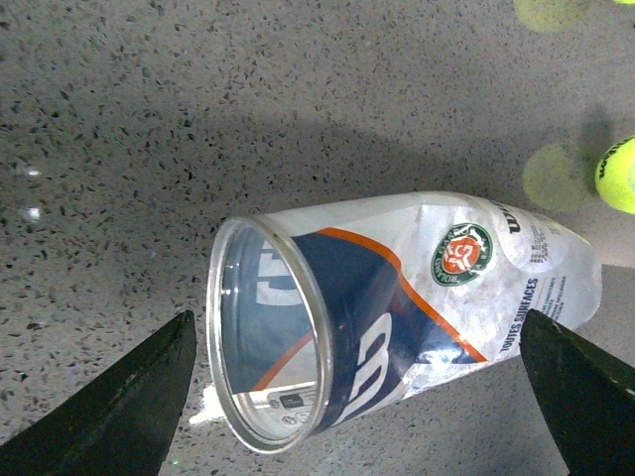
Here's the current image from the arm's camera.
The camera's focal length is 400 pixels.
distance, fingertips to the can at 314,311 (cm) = 1.2
